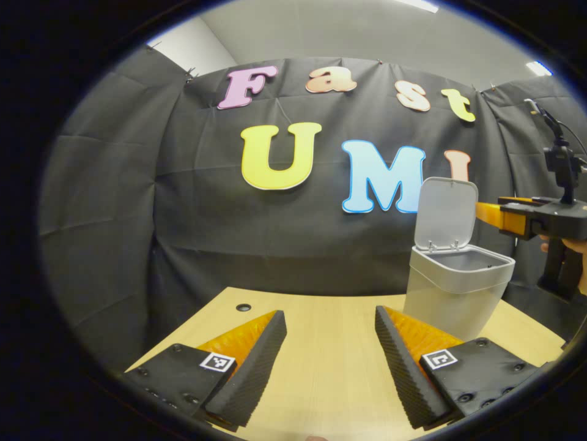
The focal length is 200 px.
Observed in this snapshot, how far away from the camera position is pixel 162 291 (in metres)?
0.89

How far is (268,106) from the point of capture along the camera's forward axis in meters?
0.77

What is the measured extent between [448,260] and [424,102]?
850mm

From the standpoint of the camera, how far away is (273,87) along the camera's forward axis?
76.0 centimetres

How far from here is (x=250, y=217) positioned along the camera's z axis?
801 millimetres

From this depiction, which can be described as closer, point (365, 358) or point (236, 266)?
point (365, 358)

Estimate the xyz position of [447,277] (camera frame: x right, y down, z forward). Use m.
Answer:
(0.283, 0.120, 0.266)

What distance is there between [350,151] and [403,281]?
65.2 cm

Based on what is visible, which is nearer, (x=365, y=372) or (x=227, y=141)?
(x=365, y=372)

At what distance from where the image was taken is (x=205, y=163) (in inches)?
32.64

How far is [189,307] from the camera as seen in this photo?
0.91 meters

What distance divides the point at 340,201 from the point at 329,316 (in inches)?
19.26

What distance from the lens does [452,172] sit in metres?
0.64

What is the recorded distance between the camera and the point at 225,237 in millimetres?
831

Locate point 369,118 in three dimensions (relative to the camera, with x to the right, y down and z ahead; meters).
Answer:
(0.307, -0.505, 0.691)

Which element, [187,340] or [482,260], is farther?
[187,340]

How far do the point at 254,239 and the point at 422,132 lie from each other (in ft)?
3.00
